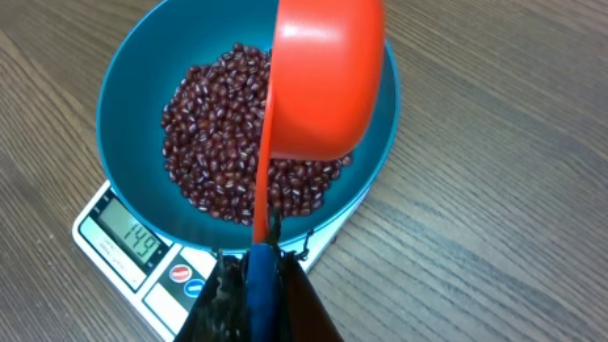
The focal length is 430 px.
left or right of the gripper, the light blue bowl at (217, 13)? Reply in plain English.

Relative to the gripper, the light blue bowl is on the left.

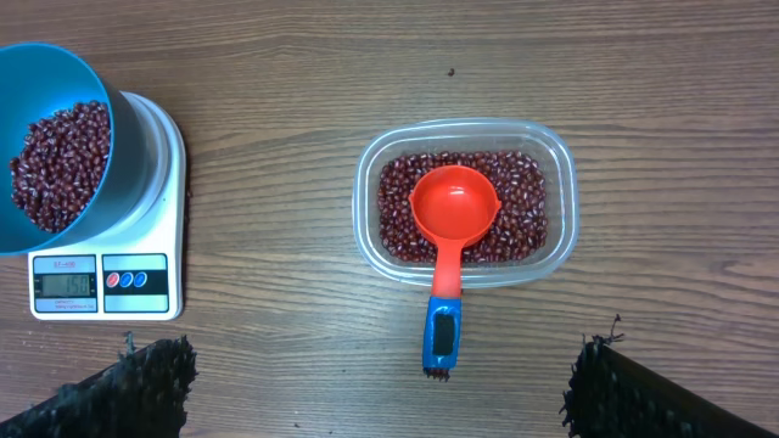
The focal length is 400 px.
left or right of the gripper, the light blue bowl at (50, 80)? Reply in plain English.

Relative to the gripper, the light blue bowl is on the left.

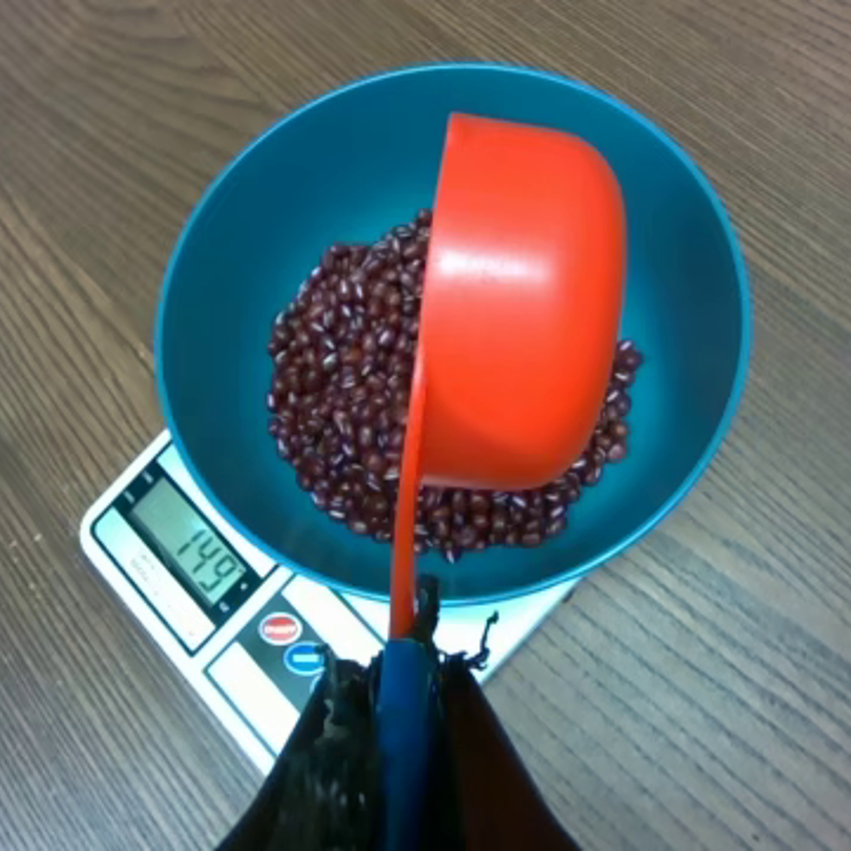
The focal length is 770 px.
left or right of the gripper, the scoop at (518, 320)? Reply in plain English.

Relative to the gripper, the scoop at (518, 320) is on the right.

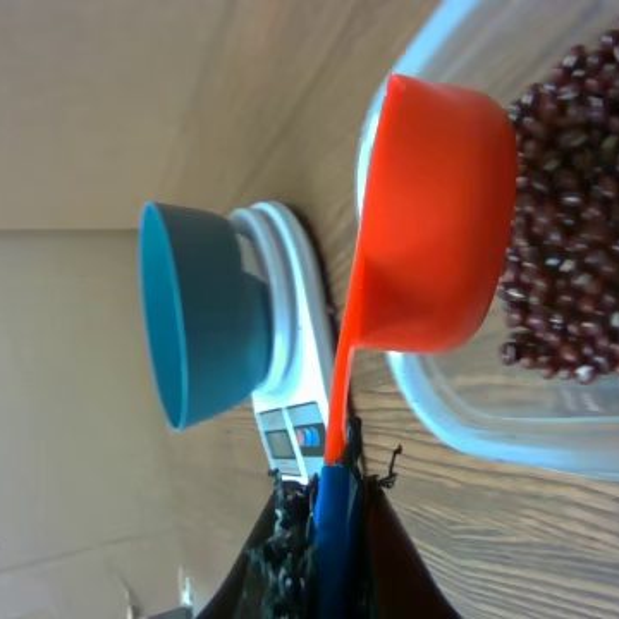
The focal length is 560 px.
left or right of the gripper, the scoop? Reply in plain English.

Relative to the gripper, the scoop is on the right.

